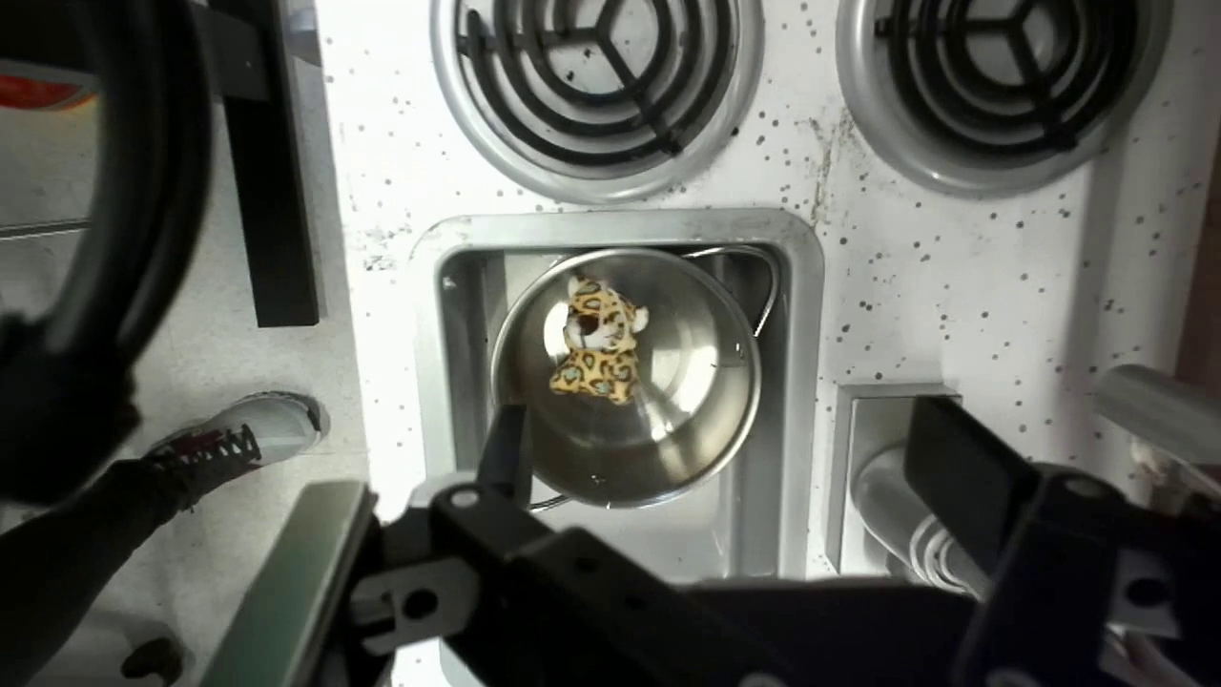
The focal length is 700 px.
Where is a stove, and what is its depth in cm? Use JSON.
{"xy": [599, 89], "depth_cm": 28.2}
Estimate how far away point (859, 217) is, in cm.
30.2
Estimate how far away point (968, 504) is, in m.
0.12
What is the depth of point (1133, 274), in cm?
31.3
